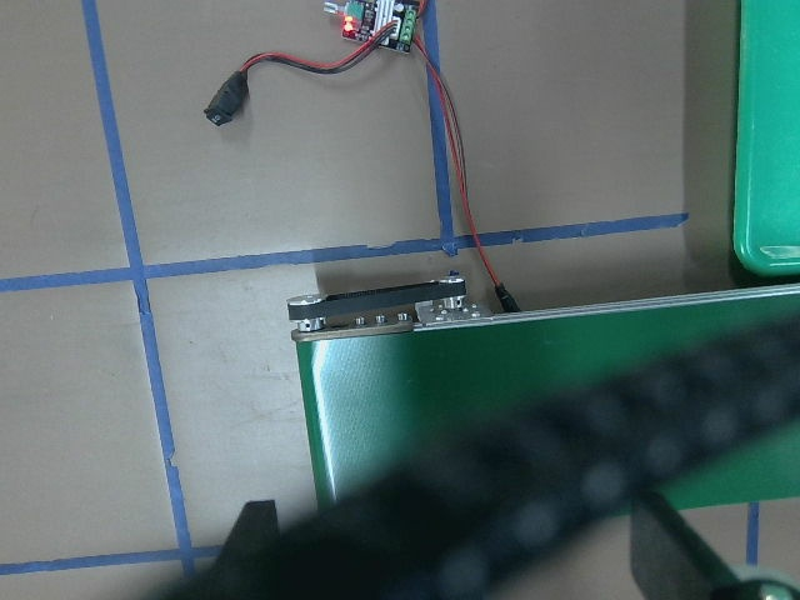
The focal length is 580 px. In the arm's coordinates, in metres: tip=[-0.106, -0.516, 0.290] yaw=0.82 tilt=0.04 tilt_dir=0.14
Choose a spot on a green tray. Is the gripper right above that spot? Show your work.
Green tray: at (768, 149)
Going straight down, the gripper lands at: (414, 342)
Offset right in the picture ≈ 0.270 m
Offset up in the picture ≈ 0.126 m
Picture right, in the arm's axes = (cos(yaw), sin(yaw)) = (cos(0.82), sin(0.82)) = (0.682, 0.731)
Picture up, in the arm's axes = (-sin(yaw), cos(yaw)) = (-0.731, 0.682)
Move = offset right · picture right + offset up · picture up = 0.270 · (0.682, 0.731) + 0.126 · (-0.731, 0.682) = (0.092, 0.283) m
Target = tip + move = (-0.106, -0.516) + (0.092, 0.283) = (-0.014, -0.233) m
Distance to move = √(0.092² + 0.283²) = 0.298 m
Lined up (within 0.02 m)? 0.298 ≥ 0.02, so no
